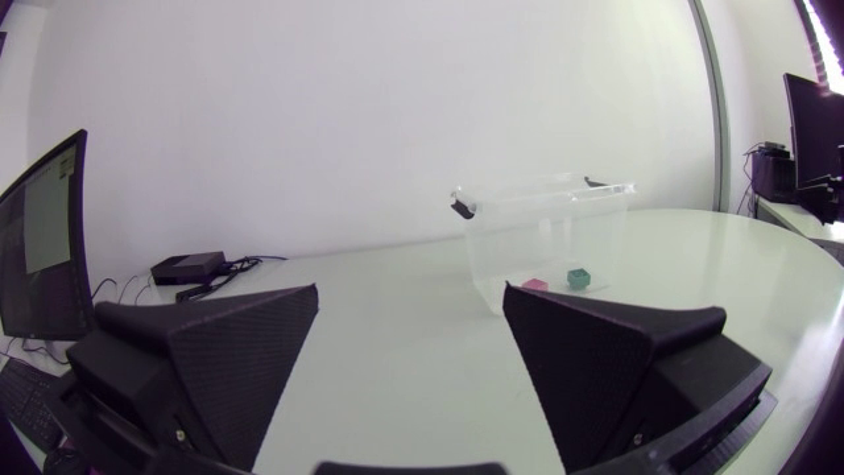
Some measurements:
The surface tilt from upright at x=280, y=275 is 90 degrees.
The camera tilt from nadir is 73 degrees.
